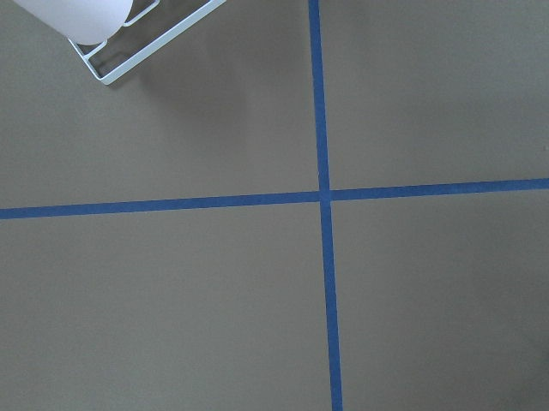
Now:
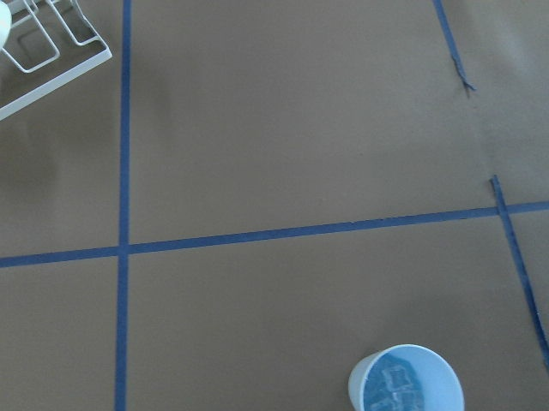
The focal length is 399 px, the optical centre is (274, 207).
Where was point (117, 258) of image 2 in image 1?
[319, 204]
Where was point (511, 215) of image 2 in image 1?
out of view
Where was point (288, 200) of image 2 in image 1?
[508, 147]
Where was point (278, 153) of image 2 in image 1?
[499, 88]
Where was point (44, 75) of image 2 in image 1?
out of view
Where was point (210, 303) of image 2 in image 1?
[418, 257]
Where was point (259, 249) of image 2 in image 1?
[472, 203]
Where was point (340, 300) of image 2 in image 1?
out of view
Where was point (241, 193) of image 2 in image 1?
[454, 135]
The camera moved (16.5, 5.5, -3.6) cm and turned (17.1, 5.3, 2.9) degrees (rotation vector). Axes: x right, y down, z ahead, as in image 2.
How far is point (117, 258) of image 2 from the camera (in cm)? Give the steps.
In image 1: (319, 204)
Lens distortion: small
Corrected for the turn = (319, 204) rotated by (-17.1, -5.3, -2.9) degrees = (286, 325)
Parallax in x = 286 - 117 = 169 px
Pixels from centre = 286 - 274 = 12 px
Depth = (focal length * move right - pixels from centre * move ahead) / parallax = (399 * 16.5 - 12 * (-3.6)) / 169 = (6583.5 - (-43.2)) / 169 = 6626.7 / 169 = 39.2 cm
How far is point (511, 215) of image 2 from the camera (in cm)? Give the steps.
In image 1: out of view, so can't triangulate
Depth ~ 43.0 cm
